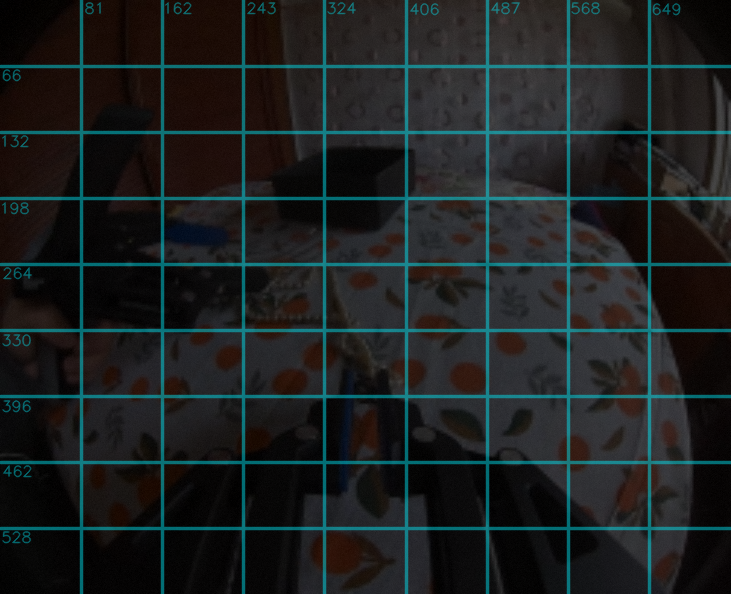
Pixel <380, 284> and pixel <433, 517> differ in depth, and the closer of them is pixel <433, 517>.
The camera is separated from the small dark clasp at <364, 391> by 12.3 cm.
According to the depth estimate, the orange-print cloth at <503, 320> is 17.3 cm from the camera.
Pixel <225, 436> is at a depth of 12.8 cm.
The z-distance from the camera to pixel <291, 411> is 14.0 cm.
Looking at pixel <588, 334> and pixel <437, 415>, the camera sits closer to pixel <437, 415>.
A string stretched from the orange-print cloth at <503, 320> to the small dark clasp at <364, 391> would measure 11.0 cm.
